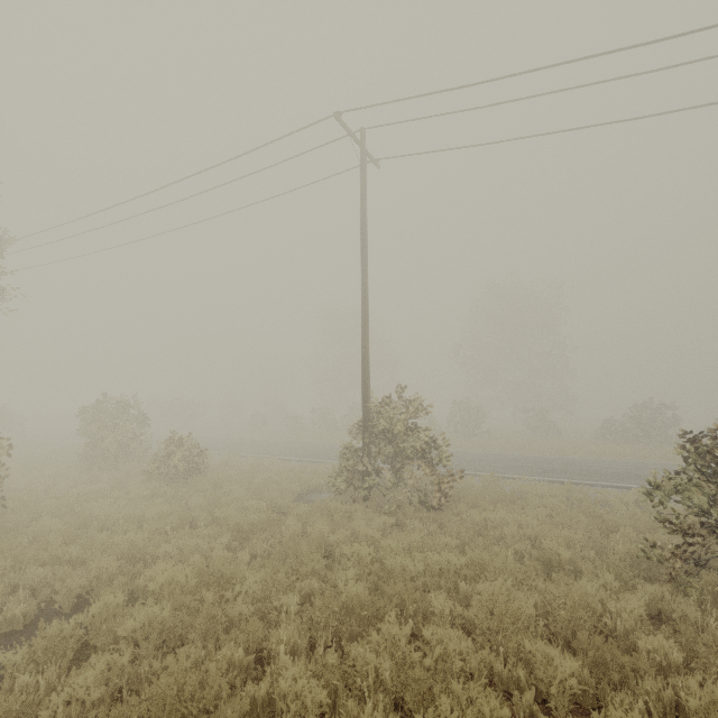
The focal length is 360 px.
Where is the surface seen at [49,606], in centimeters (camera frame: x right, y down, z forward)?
(-513, 410, 595)

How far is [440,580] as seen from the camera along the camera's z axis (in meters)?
6.68

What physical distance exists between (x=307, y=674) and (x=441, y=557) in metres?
4.34

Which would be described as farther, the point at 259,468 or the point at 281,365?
the point at 281,365

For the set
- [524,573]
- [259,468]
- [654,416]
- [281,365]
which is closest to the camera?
[524,573]

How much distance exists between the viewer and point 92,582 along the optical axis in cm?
624

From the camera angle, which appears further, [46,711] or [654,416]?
[654,416]

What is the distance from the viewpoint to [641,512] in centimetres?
1012

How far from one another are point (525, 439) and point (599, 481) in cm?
1597

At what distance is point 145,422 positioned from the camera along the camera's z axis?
749 inches

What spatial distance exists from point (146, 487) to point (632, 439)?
96.9ft

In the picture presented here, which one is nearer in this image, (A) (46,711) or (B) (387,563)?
(A) (46,711)

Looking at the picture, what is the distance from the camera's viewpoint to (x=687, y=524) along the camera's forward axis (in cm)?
561

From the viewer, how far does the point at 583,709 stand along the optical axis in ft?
13.1

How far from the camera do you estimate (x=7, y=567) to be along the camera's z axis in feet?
20.1

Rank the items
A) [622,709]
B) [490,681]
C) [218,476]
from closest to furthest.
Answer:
[622,709], [490,681], [218,476]

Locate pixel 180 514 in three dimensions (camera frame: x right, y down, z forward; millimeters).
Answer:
(-4630, 4020, 9289)

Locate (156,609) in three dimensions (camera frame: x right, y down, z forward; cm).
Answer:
(-268, 332, 475)

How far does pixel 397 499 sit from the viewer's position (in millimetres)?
10180

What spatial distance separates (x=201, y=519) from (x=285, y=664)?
6134mm
